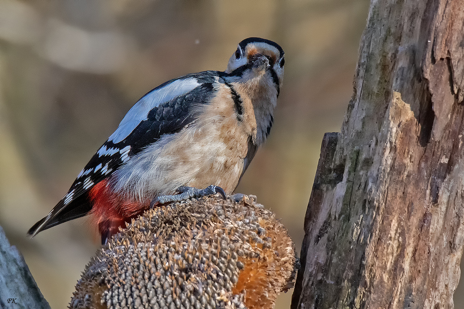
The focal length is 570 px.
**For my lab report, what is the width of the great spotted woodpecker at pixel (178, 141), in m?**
0.081 metres.

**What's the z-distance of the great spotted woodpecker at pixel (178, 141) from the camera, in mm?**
358 millimetres.

